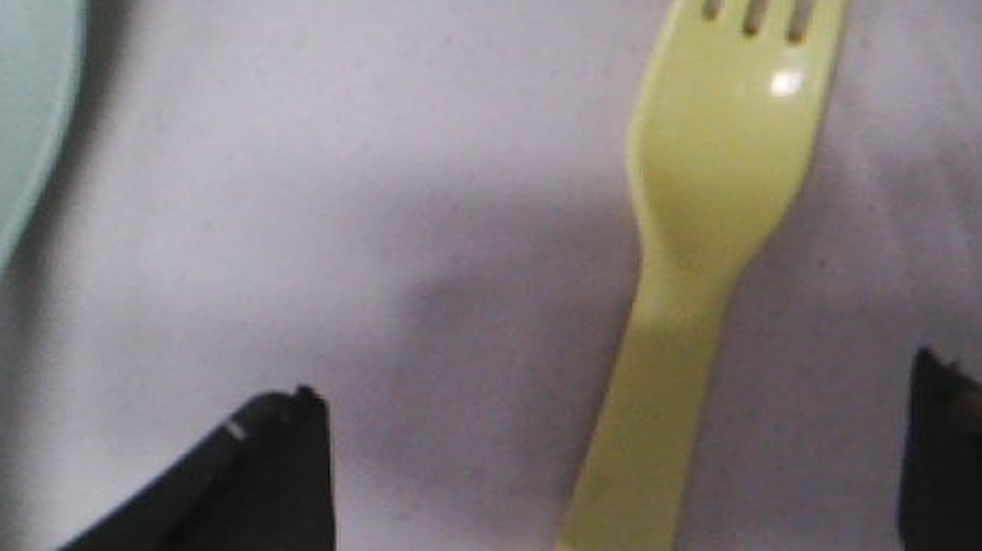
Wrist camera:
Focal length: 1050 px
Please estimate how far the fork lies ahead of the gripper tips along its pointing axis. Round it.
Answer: 5 cm
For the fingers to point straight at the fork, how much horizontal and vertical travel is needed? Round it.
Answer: right by 2 cm, up by 3 cm
